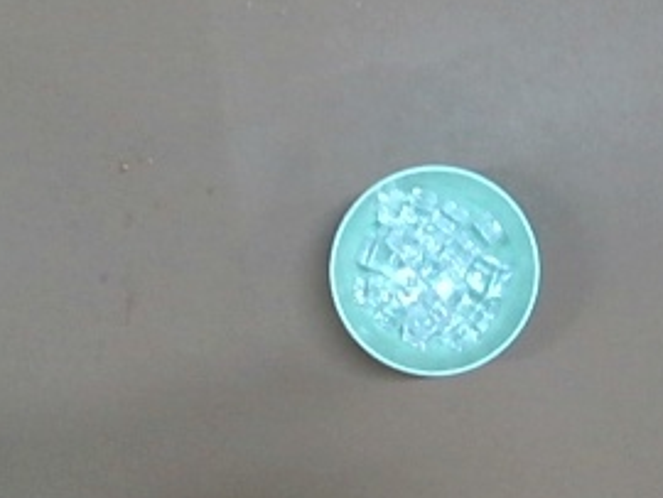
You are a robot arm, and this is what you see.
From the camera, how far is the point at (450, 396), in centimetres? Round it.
The depth is 66 centimetres.
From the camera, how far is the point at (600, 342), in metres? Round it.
The point at (600, 342) sits about 0.65 metres away.
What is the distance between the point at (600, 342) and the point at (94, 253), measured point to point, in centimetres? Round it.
Approximately 35 centimetres.
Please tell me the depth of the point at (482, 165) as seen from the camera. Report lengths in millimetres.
Depth: 651 millimetres.
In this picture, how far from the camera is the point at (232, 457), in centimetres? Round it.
Somewhere near 66 centimetres.
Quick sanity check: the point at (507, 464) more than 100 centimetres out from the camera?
no
